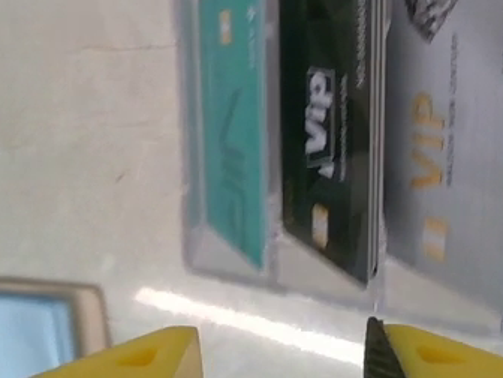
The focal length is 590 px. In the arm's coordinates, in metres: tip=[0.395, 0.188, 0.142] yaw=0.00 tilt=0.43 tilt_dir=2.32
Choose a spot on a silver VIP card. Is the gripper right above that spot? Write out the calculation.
Silver VIP card: at (463, 117)
Spot straight below the gripper: (361, 226)
Offset right in the image ≈ 0.025 m
Offset up in the image ≈ 0.031 m
Image right, in the arm's axes = (cos(yaw), sin(yaw)) = (cos(0.00), sin(0.00)) = (1.000, 0.000)
Image up, in the arm's axes = (-sin(yaw), cos(yaw)) = (0.000, 1.000)
Move = offset right · image right + offset up · image up = 0.025 · (1.000, 0.000) + 0.031 · (0.000, 1.000) = (0.025, 0.031) m
Target = tip + move = (0.395, 0.188) + (0.025, 0.031) = (0.420, 0.219) m
Distance to move = √(0.025² + 0.031²) = 0.040 m
Lined up (within 0.02 m)? 0.040 ≥ 0.02, so no
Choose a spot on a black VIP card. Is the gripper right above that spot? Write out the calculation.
Black VIP card: at (328, 117)
Spot straight below the gripper: (361, 226)
Offset right in the image ≈ -0.010 m
Offset up in the image ≈ 0.029 m
Image right, in the arm's axes = (cos(yaw), sin(yaw)) = (cos(0.00), sin(0.00)) = (1.000, 0.000)
Image up, in the arm's axes = (-sin(yaw), cos(yaw)) = (0.000, 1.000)
Move = offset right · image right + offset up · image up = -0.010 · (1.000, 0.000) + 0.029 · (0.000, 1.000) = (-0.010, 0.029) m
Target = tip + move = (0.395, 0.188) + (-0.010, 0.029) = (0.385, 0.217) m
Distance to move = √((-0.010)² + 0.029²) = 0.031 m
Lined up (within 0.02 m)? 0.031 ≥ 0.02, so no
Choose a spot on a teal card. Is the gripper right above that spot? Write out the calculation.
Teal card: at (232, 132)
Spot straight below the gripper: (361, 226)
Offset right in the image ≈ -0.047 m
Offset up in the image ≈ 0.021 m
Image right, in the arm's axes = (cos(yaw), sin(yaw)) = (cos(0.00), sin(0.00)) = (1.000, 0.000)
Image up, in the arm's axes = (-sin(yaw), cos(yaw)) = (0.000, 1.000)
Move = offset right · image right + offset up · image up = -0.047 · (1.000, 0.000) + 0.021 · (0.000, 1.000) = (-0.047, 0.021) m
Target = tip + move = (0.395, 0.188) + (-0.047, 0.021) = (0.348, 0.209) m
Distance to move = √((-0.047)² + 0.021²) = 0.051 m
Lined up (within 0.02 m)? 0.051 ≥ 0.02, so no
